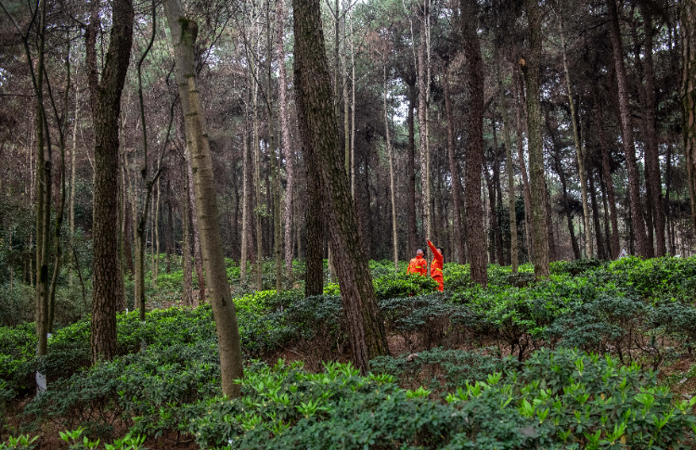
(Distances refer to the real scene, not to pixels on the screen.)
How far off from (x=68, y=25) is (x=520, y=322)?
9.37 meters

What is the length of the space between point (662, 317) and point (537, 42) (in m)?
5.40

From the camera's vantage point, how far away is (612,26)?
44.7ft

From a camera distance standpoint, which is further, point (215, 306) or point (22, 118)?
point (22, 118)

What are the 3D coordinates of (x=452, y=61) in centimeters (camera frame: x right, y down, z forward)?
(465, -727, 1925)

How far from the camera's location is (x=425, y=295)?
7.33 meters

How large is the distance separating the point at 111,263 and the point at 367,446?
5.49 metres

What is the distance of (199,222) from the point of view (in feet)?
11.2

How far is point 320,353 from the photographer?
5.59m

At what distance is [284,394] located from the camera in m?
2.66

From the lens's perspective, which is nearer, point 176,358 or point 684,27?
point 684,27

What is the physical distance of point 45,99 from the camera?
47.3ft

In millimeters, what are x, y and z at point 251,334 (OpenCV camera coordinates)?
(-1344, 1518, 5992)

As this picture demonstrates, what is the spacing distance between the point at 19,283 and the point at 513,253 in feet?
57.6

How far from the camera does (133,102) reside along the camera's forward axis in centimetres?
1725

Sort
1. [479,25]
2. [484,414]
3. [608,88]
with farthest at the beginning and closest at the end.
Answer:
1. [608,88]
2. [479,25]
3. [484,414]

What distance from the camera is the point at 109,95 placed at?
6195 mm

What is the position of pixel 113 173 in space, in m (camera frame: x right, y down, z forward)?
(-3.39, -0.74, 6.26)

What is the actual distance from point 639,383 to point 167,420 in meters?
3.54

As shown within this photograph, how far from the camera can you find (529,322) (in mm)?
4781

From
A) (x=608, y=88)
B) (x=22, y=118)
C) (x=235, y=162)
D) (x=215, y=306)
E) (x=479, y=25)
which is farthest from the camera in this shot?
(x=235, y=162)

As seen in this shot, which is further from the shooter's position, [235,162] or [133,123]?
[235,162]

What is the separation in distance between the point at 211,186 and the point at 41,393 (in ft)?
9.63
